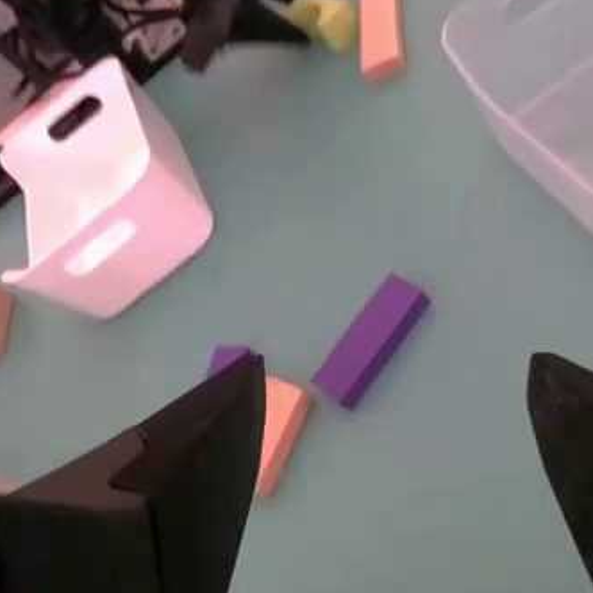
[request] Consider two statements: the orange block located at column 286, row 399 is to the right of the purple bar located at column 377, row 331, and the orange block located at column 286, row 399 is to the left of the purple bar. Which statement fails, the first claim or the second claim?
A: the second claim
B: the first claim
[reply] B
[request] Turning the picture a quarter turn clockwise, is the orange block located at column 286, row 399 then above or below the purple bar?
A: above
B: below
[reply] A
